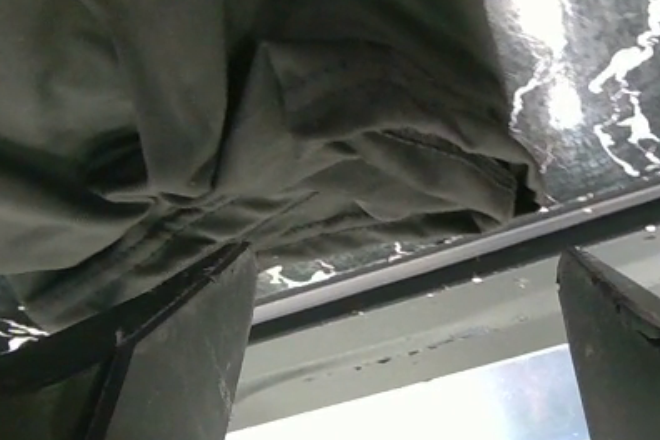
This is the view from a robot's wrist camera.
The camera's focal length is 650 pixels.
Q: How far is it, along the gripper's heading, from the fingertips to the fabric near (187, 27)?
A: 3 cm in the pointing direction.
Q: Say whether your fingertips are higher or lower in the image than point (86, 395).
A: In the image, the fingertips appear higher than point (86, 395).
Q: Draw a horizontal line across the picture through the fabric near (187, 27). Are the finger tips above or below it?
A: In the picture, the finger tips are below the fabric near (187, 27).
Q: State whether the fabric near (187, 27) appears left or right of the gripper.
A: Left, I think.
